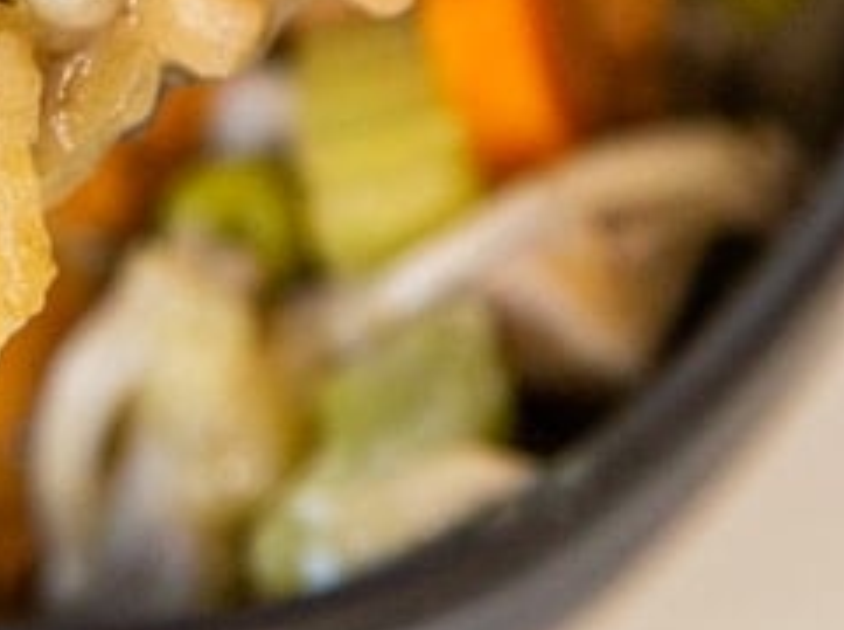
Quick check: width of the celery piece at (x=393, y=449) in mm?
About 12 millimetres

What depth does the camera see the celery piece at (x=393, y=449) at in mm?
About 291 millimetres

